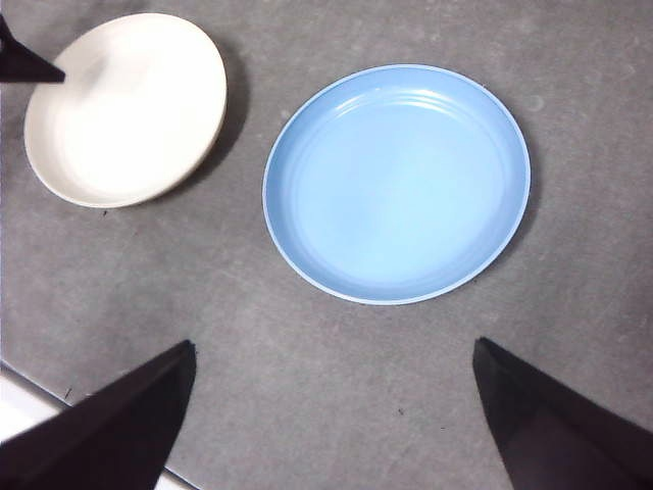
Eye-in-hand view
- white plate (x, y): column 128, row 107
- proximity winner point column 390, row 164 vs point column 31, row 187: Point column 390, row 164.
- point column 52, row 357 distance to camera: 38.7cm.
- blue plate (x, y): column 397, row 184
